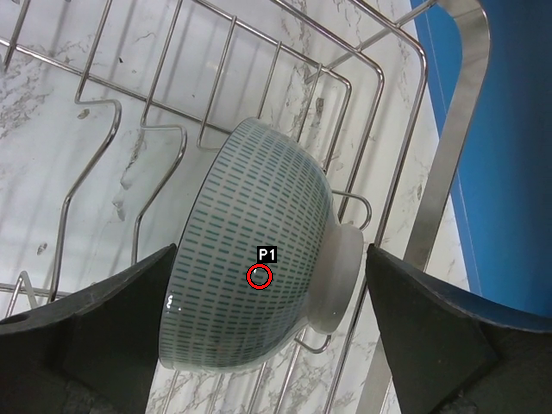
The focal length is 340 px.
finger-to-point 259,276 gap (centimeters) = 4.3
